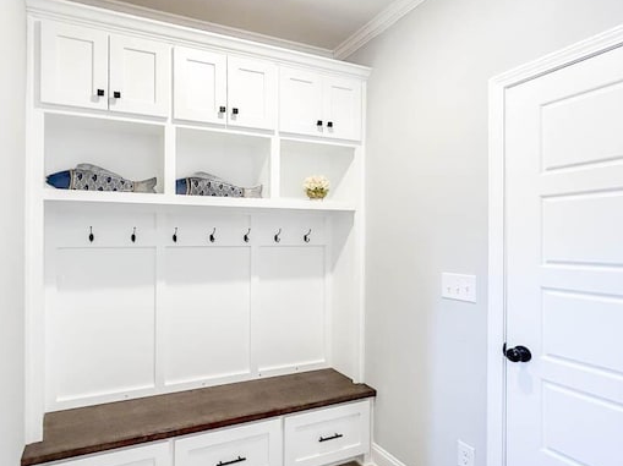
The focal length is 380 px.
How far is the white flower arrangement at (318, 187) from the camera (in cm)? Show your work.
Edge pixels: (304, 187), (329, 187)
True size ≈ 16.5 cm
Apparent size = 329 − 304 = 25 px
Distance = focal length × true size / apparent size = 380 × 16.5 / 25 = 250.8 cm
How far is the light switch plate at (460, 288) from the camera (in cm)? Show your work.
Edge pixels: (441, 287), (476, 287)
True size ≈ 17.2 cm
Apparent size = 476 − 441 = 35 px
Distance = focal length × true size / apparent size = 380 × 17.2 / 35 = 186.7 cm
